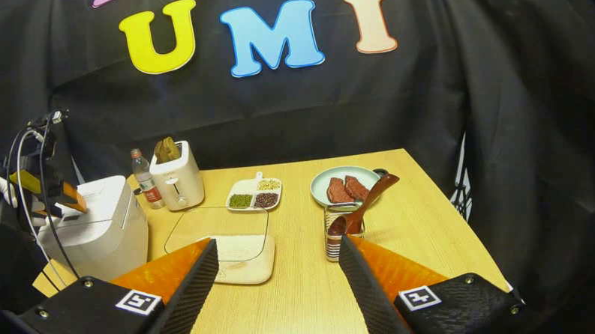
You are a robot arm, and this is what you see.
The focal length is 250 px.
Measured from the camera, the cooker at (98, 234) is 12.5 inches away.
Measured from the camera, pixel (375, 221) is 21.3 inches away.
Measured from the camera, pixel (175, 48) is 27.0 inches away.
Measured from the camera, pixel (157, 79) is 28.8 inches away.
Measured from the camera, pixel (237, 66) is 30.0 inches away.
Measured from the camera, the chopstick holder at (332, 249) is 17.2 inches away.
